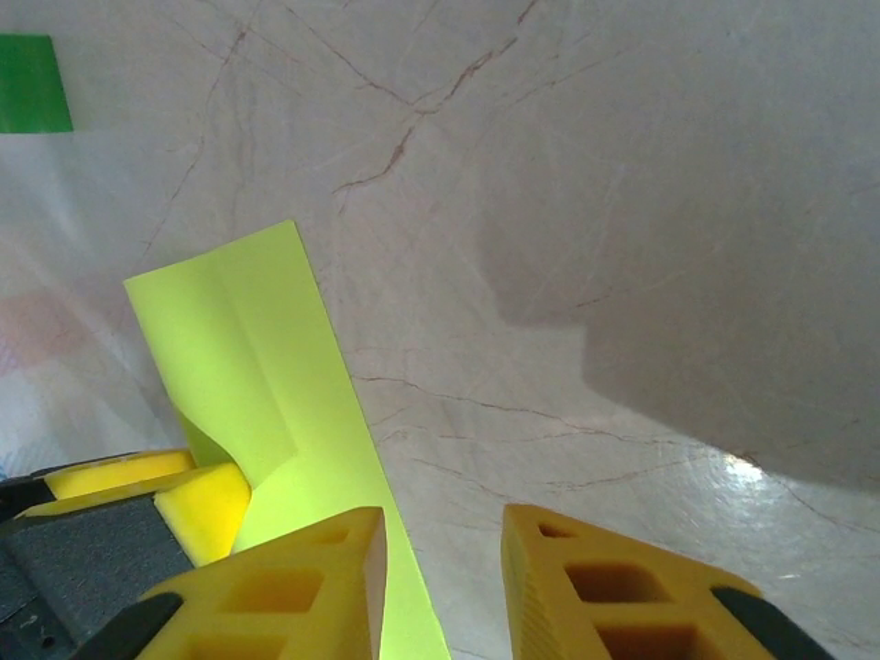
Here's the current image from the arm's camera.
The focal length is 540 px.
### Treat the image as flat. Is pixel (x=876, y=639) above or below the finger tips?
Below

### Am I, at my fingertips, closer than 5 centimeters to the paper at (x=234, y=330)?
No

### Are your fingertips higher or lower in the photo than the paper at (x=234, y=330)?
Lower

